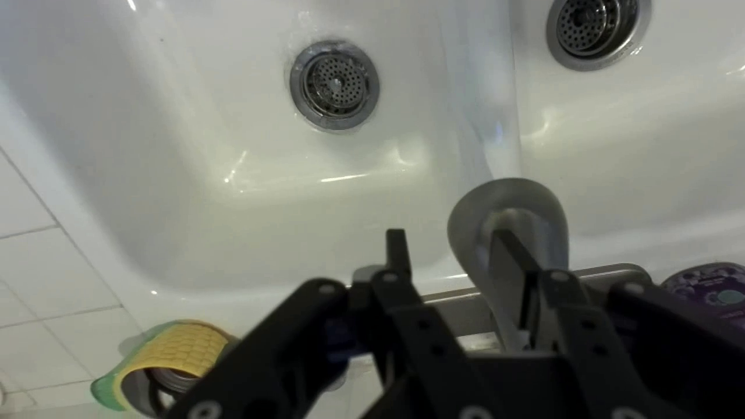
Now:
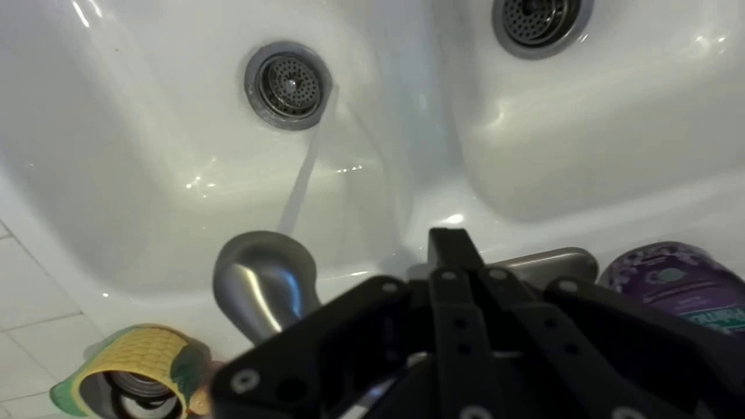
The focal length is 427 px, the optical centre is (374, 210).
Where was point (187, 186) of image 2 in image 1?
[225, 180]
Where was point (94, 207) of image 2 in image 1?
[138, 199]
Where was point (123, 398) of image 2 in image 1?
[161, 393]
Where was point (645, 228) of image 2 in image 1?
[701, 248]
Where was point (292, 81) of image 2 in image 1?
[337, 80]
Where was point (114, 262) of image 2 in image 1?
[156, 256]
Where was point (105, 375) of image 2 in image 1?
[145, 370]
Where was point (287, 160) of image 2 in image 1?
[326, 159]
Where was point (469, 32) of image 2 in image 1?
[523, 39]
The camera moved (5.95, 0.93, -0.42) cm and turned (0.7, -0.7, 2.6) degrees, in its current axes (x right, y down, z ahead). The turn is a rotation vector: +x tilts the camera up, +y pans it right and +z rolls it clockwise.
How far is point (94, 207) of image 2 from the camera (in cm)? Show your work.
Same point in image 1: (138, 199)
Lens distortion: small
Without the rotation = (138, 199) rotated by (-0.7, 0.7, -2.6) degrees = (145, 215)
Shift in x = 145 - 94 = 51 px
Pixels from centre = 145 - 374 = -229 px
Depth = (focal length × move right - pixels from centre × move ahead) / shift = (427 × 5.95 - (-229) × (-0.42)) / 51 = (2540.65 - 96.18) / 51 = 2444.47 / 51 = 47.9 cm
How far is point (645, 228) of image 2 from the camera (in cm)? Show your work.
Same point in image 1: (701, 248)
Lens distortion: small
Without the rotation = (701, 248) rotated by (-0.7, 0.7, -2.6) degrees = (711, 238)
Shift in x = 711 - 645 = 66 px
Pixels from centre = 711 - 374 = 337 px
Depth = (focal length × move right - pixels from centre × move ahead) / shift = (427 × 5.95 - 337 × (-0.42)) / 66 = (2540.65 - (-141.54)) / 66 = 2682.19 / 66 = 40.6 cm
